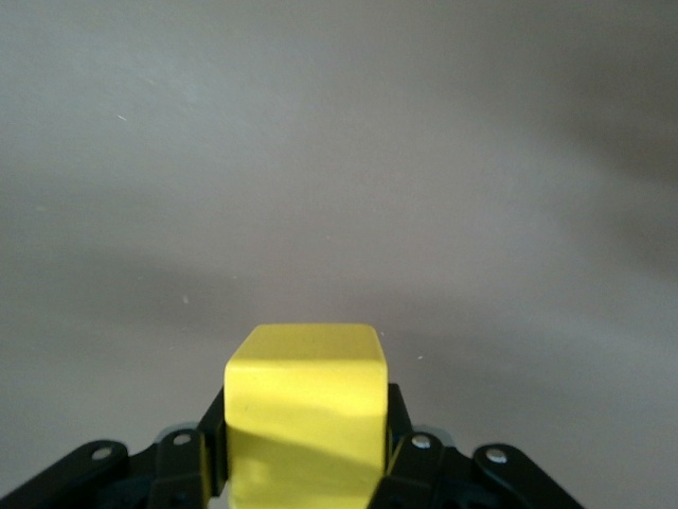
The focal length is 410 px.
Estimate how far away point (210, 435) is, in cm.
12.4
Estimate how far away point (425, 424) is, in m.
0.335
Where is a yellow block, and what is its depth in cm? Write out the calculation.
Pixel: (307, 384)
Edges: (225, 416), (386, 416)
Size in the image = 386 - 225 = 161 px
True size ~ 5.1 cm
Distance = focal length * true size / size in the image = 410 * 5.1 / 161 = 13.0 cm
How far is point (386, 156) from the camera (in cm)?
30.3
